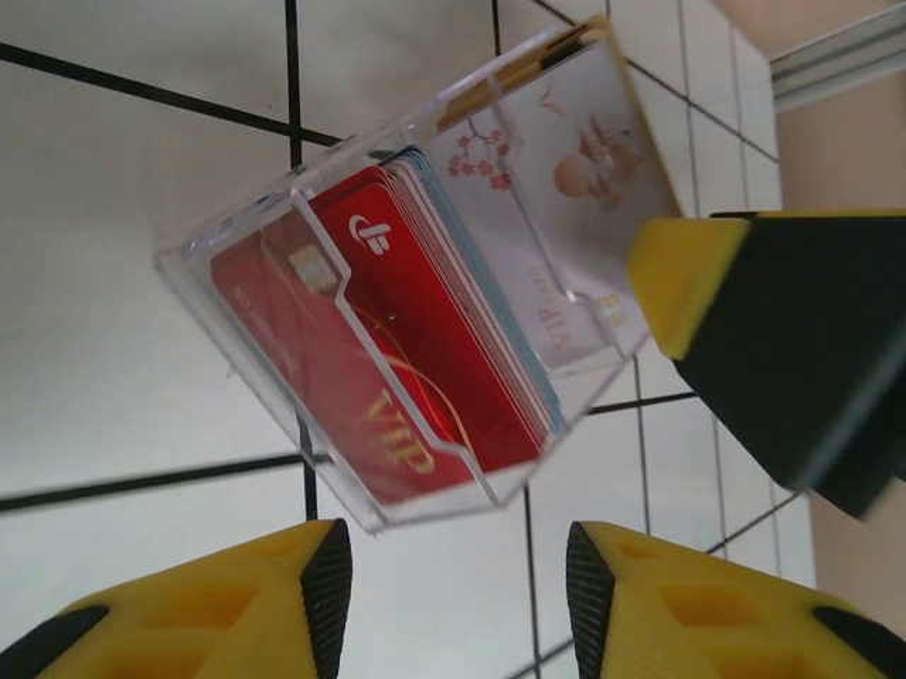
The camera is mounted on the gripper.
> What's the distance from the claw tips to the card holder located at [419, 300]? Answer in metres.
0.060
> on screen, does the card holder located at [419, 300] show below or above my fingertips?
above
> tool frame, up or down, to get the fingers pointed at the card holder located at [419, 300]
up
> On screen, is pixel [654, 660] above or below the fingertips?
below
